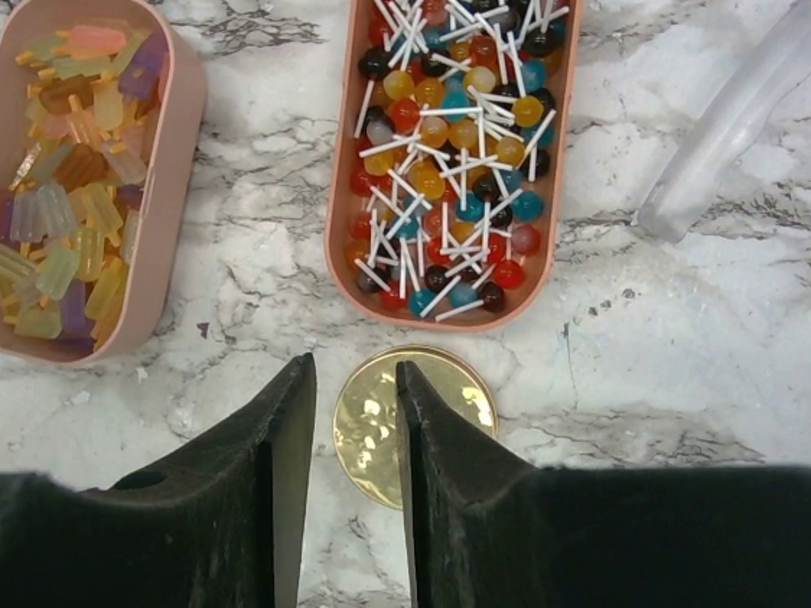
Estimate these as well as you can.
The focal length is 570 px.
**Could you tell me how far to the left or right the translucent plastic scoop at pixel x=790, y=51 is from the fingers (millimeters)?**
Just about 187 millimetres to the right.

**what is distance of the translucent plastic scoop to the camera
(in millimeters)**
Close to 243 millimetres.

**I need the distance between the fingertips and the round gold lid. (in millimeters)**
Distance is 146 millimetres.

